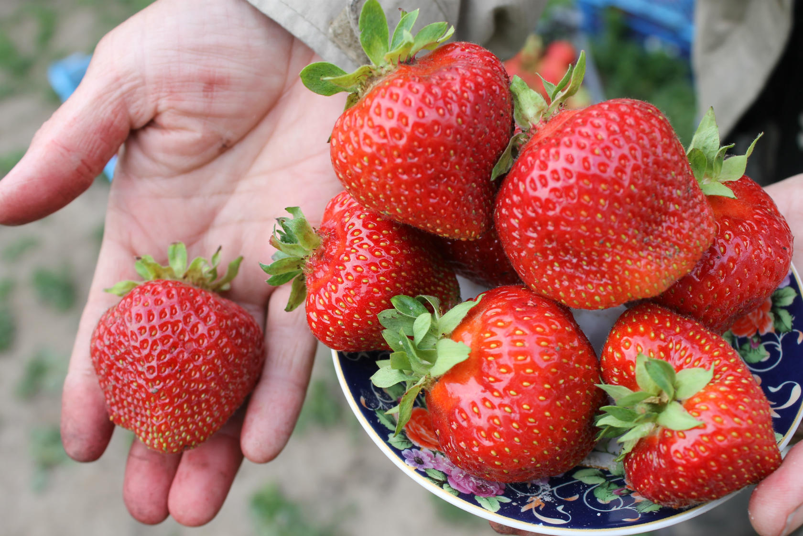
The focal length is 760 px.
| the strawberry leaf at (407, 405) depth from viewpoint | 8.6 inches |
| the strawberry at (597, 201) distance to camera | 8.0 inches |
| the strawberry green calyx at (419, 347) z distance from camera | 8.6 inches |
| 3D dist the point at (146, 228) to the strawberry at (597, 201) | 8.0 inches |
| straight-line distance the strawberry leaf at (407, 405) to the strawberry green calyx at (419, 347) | 0.7 inches |
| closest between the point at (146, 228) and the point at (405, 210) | the point at (405, 210) |
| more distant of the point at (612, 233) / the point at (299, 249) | the point at (299, 249) |
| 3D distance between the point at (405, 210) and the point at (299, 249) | 1.8 inches |
